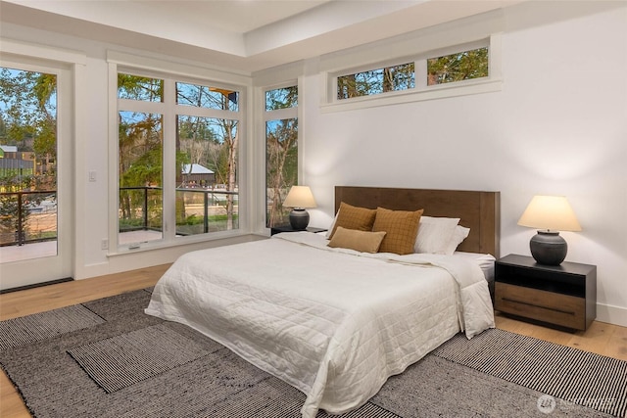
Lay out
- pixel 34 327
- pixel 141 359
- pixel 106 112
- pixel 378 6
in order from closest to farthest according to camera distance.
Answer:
pixel 141 359
pixel 34 327
pixel 378 6
pixel 106 112

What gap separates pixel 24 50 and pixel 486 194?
4.45 m

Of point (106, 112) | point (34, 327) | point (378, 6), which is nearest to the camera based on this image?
point (34, 327)

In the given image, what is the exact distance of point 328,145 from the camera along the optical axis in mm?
4922

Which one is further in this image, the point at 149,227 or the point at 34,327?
the point at 149,227

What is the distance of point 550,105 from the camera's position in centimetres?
328

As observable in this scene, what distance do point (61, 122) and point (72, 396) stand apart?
3130 mm

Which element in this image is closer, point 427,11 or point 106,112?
point 427,11

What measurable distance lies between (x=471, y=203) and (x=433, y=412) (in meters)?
2.12

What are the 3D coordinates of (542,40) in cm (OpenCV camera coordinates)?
(187, -138, 329)

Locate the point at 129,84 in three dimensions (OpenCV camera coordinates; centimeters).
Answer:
(-212, -144, 464)

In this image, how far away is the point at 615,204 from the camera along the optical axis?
2.99 meters

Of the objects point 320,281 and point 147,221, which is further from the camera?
point 147,221

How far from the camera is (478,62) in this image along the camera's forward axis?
12.3 feet

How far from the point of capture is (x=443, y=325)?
2.63 metres

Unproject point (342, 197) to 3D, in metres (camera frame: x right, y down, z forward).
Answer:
(0.33, -0.14, 4.62)

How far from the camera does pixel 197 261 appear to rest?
9.97 ft

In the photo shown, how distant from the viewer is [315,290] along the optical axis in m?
2.32

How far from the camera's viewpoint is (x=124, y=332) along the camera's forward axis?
9.47 feet

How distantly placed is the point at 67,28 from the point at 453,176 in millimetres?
3996

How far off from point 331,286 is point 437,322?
2.49 ft

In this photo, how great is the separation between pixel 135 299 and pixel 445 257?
8.84 feet

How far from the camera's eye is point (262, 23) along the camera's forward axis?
4.60m
